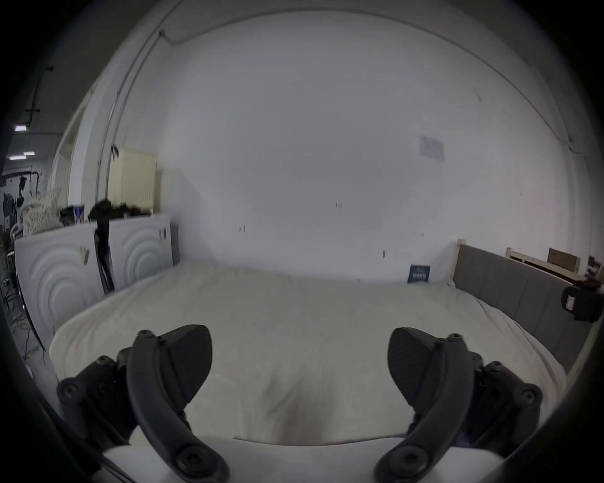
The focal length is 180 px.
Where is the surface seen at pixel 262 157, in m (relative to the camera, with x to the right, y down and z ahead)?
(-0.272, -0.575, 1.110)

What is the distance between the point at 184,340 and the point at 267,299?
0.757 m

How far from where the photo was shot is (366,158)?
40.61 inches

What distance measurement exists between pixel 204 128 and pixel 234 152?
1.339 feet

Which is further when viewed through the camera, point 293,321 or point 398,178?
point 398,178

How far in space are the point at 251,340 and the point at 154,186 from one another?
1.658m

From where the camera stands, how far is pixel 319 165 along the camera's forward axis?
107.8 cm

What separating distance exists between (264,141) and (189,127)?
0.758m

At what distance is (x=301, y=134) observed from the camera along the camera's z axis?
105.1cm

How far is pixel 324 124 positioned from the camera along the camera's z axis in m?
1.020

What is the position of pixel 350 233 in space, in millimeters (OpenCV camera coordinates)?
(313, -56, 1129)

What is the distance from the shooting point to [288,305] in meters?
0.754

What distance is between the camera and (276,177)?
1123mm

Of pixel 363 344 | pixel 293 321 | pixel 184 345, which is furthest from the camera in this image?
pixel 293 321

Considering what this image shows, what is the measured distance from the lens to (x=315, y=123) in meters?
1.026

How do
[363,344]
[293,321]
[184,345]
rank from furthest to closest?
1. [293,321]
2. [363,344]
3. [184,345]

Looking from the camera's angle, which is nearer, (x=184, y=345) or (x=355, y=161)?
(x=184, y=345)

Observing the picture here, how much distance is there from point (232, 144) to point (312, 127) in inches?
23.16

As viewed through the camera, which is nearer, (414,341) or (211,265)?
(414,341)

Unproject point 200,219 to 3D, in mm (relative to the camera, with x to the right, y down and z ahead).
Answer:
(-794, -180, 1243)

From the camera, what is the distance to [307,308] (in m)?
0.732

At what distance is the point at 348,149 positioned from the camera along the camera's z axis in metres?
1.035

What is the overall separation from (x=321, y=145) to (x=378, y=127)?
16.60 inches
